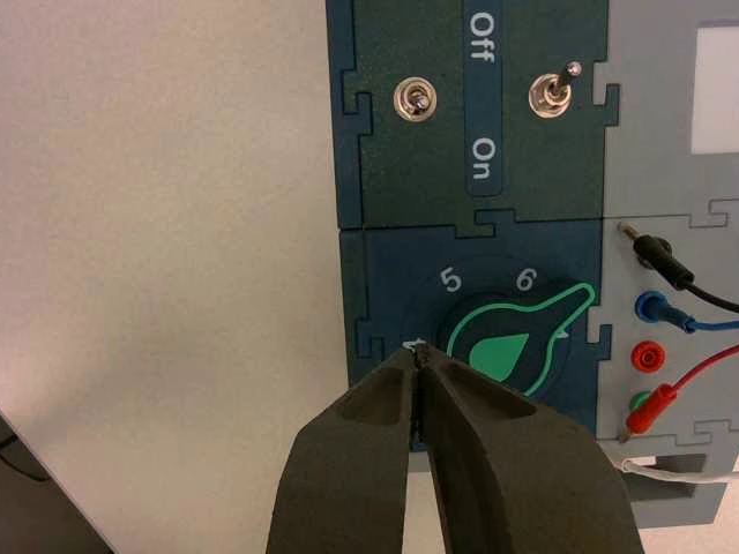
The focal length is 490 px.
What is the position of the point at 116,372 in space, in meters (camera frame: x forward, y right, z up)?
(0.304, -0.154, -0.058)

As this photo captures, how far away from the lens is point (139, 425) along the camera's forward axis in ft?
1.019

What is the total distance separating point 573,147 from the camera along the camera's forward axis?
19.4cm

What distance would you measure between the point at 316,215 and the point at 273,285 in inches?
1.95

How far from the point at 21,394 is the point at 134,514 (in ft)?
0.339

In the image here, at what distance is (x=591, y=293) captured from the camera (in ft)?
0.603

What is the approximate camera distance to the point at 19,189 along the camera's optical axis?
11.25 inches

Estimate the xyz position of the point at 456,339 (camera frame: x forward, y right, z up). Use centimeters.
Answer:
(18.7, 3.3, -2.4)

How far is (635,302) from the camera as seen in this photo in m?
0.205

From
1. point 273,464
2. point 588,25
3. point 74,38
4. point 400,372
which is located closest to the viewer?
point 400,372

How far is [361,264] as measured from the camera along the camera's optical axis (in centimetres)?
20.3

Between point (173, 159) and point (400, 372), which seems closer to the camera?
point (400, 372)

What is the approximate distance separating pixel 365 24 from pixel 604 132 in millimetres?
104

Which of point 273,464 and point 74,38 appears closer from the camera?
point 74,38

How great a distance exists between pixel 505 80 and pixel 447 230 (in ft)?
0.207

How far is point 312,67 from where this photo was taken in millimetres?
273

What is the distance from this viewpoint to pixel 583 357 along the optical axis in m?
0.210

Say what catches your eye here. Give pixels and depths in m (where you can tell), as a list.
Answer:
- coloured banana-plug wires [734,326]
- green teardrop-shaped knob [513,347]: 0.187 m
